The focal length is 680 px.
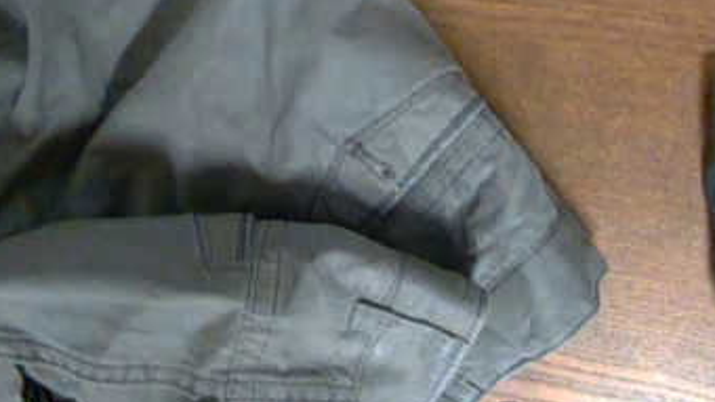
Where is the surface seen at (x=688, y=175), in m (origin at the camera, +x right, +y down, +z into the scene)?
(0.149, -0.011, 0.305)

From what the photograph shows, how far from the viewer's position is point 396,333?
25.3 centimetres

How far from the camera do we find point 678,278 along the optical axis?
310 millimetres

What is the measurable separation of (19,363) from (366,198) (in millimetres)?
154

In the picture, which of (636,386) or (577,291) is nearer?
(577,291)

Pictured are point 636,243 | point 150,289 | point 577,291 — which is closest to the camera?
point 150,289

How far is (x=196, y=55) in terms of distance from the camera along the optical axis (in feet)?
0.946

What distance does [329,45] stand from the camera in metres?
0.275

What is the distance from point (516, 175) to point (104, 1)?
207 millimetres

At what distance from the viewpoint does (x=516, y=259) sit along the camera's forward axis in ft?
0.901

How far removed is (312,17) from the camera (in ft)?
0.912

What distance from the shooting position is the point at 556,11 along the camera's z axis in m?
0.308

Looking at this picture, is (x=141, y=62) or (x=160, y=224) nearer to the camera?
(x=160, y=224)

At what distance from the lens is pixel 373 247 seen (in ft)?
0.835

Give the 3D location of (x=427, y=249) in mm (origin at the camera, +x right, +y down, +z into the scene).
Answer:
(30, 20, 290)

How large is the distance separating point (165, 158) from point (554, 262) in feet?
0.559

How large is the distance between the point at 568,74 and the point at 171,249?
190 millimetres

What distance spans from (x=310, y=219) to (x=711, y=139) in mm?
181

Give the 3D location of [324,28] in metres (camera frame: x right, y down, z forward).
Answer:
(-0.013, -0.070, 0.276)

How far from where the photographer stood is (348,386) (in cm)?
26.2

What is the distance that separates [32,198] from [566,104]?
10.01 inches

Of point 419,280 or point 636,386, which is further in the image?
point 636,386

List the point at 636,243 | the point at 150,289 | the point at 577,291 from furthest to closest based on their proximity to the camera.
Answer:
1. the point at 636,243
2. the point at 577,291
3. the point at 150,289
